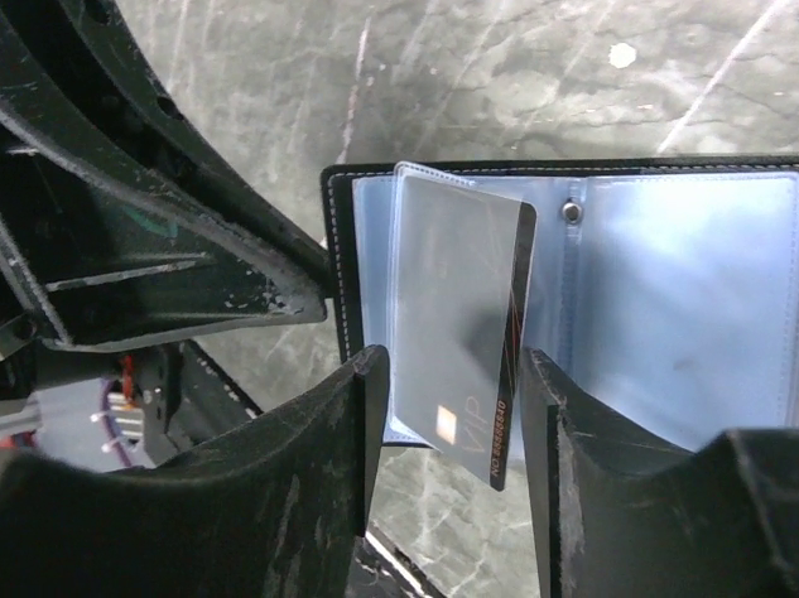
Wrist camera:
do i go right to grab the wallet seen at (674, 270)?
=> yes
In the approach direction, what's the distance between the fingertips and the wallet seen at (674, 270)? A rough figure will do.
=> 2 cm
